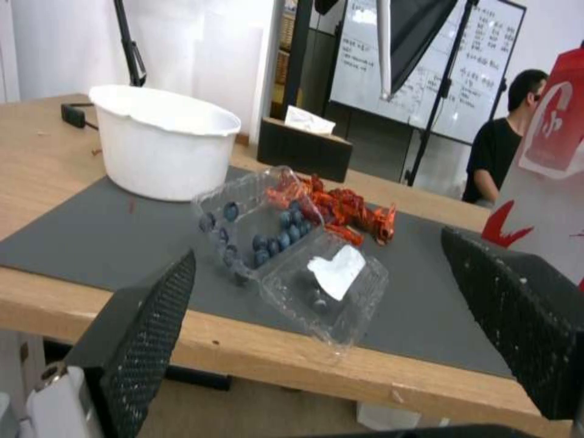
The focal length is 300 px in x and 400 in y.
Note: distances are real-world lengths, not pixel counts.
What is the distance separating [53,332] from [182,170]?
0.736 feet

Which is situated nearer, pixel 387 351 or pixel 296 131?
pixel 387 351

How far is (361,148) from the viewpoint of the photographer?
2.974 m

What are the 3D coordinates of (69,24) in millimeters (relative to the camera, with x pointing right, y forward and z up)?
(-588, 777, 396)

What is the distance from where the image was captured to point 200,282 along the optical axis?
319 mm

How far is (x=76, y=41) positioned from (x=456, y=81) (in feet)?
8.910

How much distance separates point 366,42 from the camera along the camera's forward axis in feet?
7.842

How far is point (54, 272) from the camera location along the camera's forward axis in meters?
0.277

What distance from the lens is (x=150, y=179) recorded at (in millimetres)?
422

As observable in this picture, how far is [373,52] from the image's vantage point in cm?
241.1

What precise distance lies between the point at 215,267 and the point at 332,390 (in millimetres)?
166

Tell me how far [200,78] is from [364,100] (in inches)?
79.18

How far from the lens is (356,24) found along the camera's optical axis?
2.344m

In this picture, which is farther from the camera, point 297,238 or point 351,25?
point 351,25

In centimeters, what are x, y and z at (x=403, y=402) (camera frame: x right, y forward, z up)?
(10.7, 27.6, -12.8)

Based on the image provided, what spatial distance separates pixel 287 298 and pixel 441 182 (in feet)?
10.697

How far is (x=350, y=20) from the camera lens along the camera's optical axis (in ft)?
7.651

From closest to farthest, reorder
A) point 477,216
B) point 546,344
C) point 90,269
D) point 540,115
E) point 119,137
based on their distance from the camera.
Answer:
point 546,344 < point 90,269 < point 119,137 < point 540,115 < point 477,216

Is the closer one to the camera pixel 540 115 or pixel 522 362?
pixel 522 362

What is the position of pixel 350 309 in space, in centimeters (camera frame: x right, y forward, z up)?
(6.4, 31.1, -6.9)

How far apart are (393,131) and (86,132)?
2763 millimetres

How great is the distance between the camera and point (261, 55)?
0.806 m

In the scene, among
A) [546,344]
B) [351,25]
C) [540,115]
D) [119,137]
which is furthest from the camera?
[351,25]
